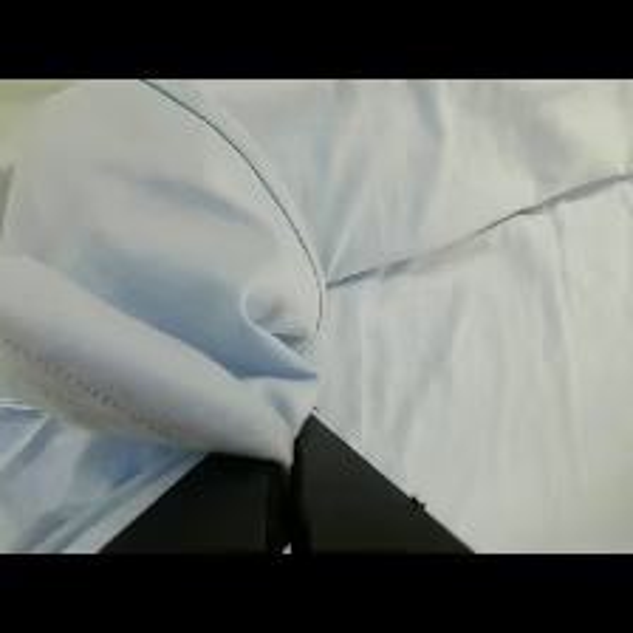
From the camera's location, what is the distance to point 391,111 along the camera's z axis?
0.324 m

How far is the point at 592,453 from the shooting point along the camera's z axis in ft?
1.406

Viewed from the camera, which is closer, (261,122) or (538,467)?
(261,122)

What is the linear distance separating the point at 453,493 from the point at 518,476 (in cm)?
5.4

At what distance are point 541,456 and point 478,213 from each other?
0.493ft

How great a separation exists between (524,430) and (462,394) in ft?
0.188

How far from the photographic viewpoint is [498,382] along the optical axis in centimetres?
37.7

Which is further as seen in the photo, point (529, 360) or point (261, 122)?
point (529, 360)

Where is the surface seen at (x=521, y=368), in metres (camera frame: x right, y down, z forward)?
(0.130, 0.024, 0.388)

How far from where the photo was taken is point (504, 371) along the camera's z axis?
38.0 cm

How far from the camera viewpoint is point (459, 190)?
35.0 cm

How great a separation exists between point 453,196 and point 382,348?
89mm

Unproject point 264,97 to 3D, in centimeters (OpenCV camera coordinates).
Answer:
(-1.3, -9.6, 28.4)

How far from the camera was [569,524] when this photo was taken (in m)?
0.417

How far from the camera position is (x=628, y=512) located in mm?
452

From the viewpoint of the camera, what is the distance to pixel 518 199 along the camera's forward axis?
379mm

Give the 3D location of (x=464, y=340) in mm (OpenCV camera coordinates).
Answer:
(90, 7, 361)

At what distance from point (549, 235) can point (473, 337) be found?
0.281 feet

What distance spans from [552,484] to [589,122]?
0.222 metres

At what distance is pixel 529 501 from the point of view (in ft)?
1.296

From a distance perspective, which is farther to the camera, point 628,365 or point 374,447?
point 628,365
